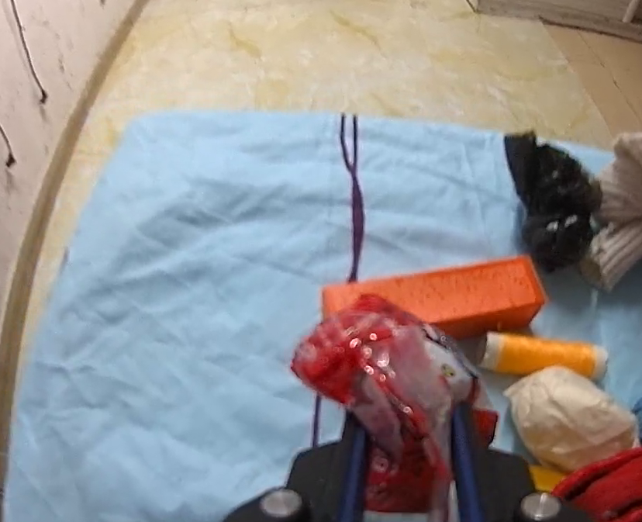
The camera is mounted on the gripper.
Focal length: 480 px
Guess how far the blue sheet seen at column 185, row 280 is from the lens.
In camera coordinates, the blue sheet seen at column 185, row 280 has a depth of 21.4cm.
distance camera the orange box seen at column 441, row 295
The camera sees the orange box seen at column 441, row 295 at a depth of 18.3cm.
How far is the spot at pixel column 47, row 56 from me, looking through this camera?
Measured from the camera, the spot at pixel column 47, row 56 is 114.1cm away.
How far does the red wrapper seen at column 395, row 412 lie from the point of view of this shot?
From the lens, the red wrapper seen at column 395, row 412 is about 10.0cm away.
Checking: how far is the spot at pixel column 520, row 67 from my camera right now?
Measured from the camera, the spot at pixel column 520, row 67 is 157.5cm away.
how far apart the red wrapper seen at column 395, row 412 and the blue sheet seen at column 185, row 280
A straight line from the red wrapper seen at column 395, row 412 to the blue sheet seen at column 185, row 280 would be 14.1cm long.
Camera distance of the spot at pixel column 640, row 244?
The spot at pixel column 640, row 244 is at a depth of 19.3cm.
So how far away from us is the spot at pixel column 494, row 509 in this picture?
In this image, the depth of the spot at pixel column 494, row 509 is roughly 7.1cm.
